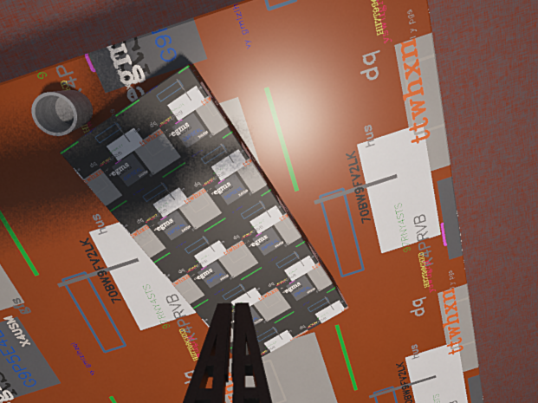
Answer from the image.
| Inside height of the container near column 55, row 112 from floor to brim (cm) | 3.2 |
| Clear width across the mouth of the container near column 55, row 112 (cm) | 2.6 |
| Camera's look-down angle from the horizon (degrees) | 69 |
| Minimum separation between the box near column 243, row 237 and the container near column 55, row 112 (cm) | 0.8 |
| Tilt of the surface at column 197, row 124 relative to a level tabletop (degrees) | 0 |
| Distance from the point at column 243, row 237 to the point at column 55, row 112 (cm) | 17.8 |
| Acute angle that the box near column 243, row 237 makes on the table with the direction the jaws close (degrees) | 59 |
